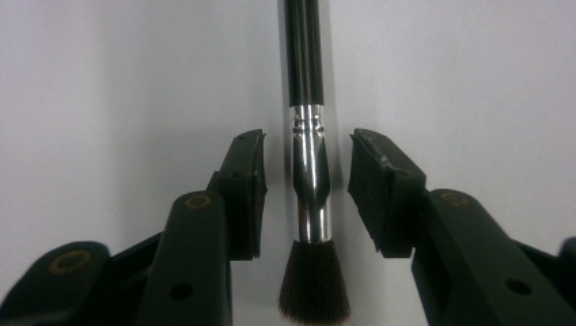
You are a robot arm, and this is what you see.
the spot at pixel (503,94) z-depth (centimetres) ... 10.6
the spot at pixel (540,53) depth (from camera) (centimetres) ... 10.5
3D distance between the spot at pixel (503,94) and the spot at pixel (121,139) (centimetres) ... 14.1
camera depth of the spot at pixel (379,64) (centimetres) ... 10.6
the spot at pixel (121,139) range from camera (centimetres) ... 10.9
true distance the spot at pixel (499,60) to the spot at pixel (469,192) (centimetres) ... 4.9
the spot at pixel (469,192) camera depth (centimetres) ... 10.9
